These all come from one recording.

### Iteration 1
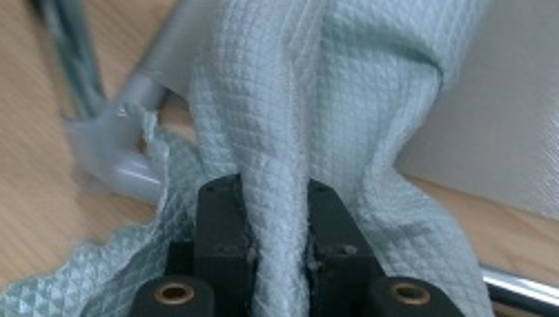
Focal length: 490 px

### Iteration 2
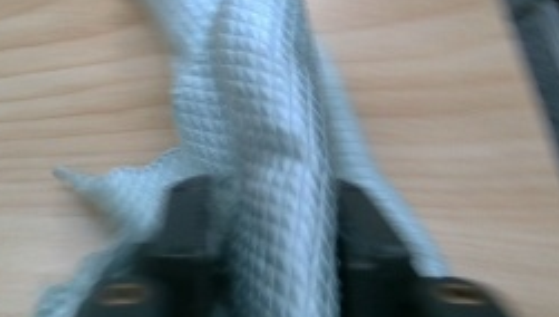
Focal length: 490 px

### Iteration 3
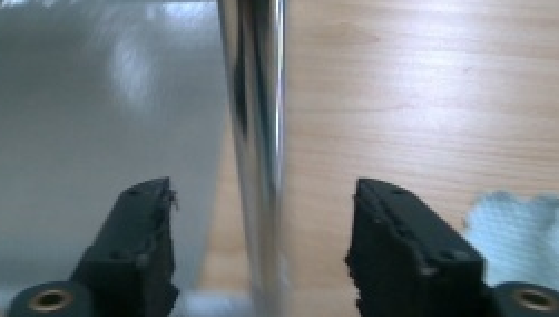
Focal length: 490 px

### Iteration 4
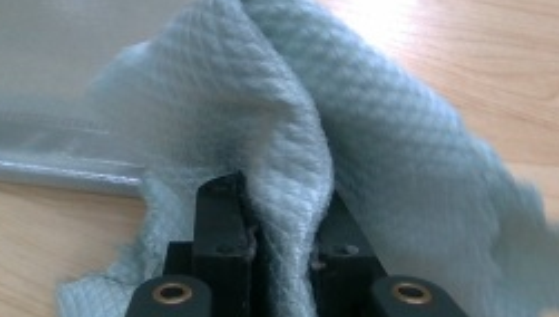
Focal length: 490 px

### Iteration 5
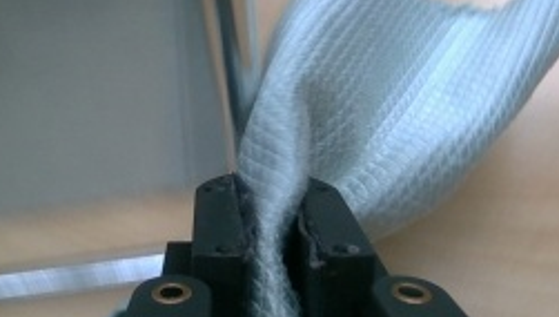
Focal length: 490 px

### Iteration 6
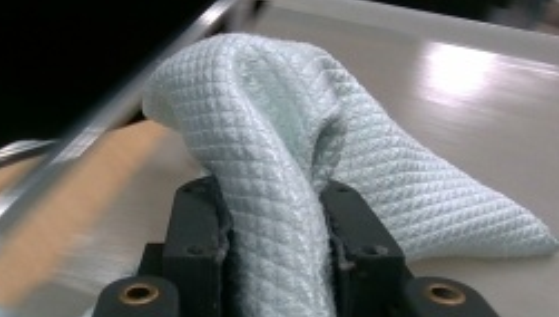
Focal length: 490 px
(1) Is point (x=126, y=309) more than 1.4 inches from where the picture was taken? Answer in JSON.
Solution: {"estimate": true}
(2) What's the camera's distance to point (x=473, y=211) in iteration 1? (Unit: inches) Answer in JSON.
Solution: {"estimate_in": 5.1}
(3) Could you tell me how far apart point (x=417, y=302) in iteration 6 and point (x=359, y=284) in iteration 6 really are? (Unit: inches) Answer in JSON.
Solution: {"estimate_in": 0.4}
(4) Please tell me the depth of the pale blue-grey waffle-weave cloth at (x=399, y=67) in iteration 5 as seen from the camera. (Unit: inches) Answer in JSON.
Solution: {"estimate_in": 5.6}
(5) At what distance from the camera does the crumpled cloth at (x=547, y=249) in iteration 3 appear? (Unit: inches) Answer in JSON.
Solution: {"estimate_in": 7.1}
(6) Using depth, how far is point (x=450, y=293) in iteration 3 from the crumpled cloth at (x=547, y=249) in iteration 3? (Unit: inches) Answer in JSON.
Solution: {"estimate_in": 5.0}
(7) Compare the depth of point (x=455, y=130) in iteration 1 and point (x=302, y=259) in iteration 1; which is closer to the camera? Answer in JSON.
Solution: {"estimate": "point (x=302, y=259) in iteration 1"}
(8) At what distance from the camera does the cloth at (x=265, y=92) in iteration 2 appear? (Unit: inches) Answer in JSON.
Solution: {"estimate_in": 3.7}
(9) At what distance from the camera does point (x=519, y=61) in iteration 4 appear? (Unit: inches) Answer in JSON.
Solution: {"estimate_in": 8.2}
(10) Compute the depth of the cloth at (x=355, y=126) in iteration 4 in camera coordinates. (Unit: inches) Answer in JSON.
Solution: {"estimate_in": 4.2}
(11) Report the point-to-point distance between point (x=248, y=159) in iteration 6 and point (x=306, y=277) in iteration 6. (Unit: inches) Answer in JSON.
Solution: {"estimate_in": 1.0}
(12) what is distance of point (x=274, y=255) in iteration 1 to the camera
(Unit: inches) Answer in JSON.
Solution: {"estimate_in": 3.1}
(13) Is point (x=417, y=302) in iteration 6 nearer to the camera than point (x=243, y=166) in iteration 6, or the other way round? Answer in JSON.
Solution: {"estimate": "point (x=417, y=302) in iteration 6"}
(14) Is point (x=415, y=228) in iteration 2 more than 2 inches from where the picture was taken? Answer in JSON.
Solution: {"estimate": true}
